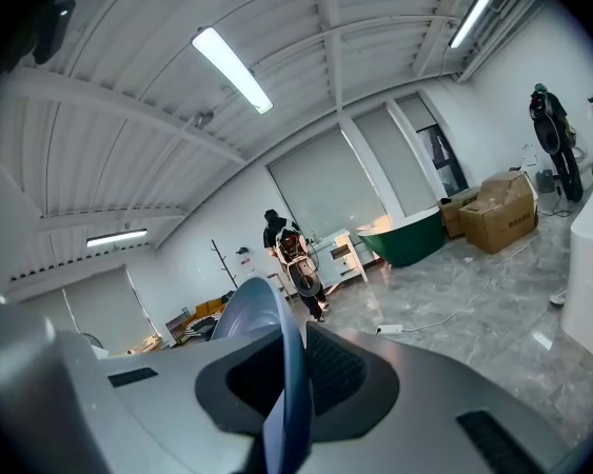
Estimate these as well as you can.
**Question:** How far from the camera would you say the spot at pixel column 362, row 105 is? Give it in m. Use a full sentence.
**Answer:** The distance between the camera and the spot at pixel column 362, row 105 comes out to 2.37 m.

**Question:** Out of the spot at pixel column 229, row 226 and the spot at pixel column 312, row 114, which is closer in? Use a full sentence.
**Answer:** Checking the spot at pixel column 229, row 226 against the spot at pixel column 312, row 114, the one with less depth is the spot at pixel column 312, row 114.

**Question:** Looking at this photo, what's the depth of the spot at pixel column 340, row 303? Give it in m. Use a full sentence.
**Answer:** The spot at pixel column 340, row 303 appears at a camera distance of 1.96 m.

**Question:** How far off is the spot at pixel column 194, row 123 from whoever took this picture? Give it in m. Use a full sentence.
**Answer:** In camera coordinates, the spot at pixel column 194, row 123 has a depth of 1.59 m.

**Question:** Report the depth value at the spot at pixel column 163, row 252. Give it in m. Use a full sentence.
**Answer:** The picture puts the spot at pixel column 163, row 252 at a depth of 3.87 m.

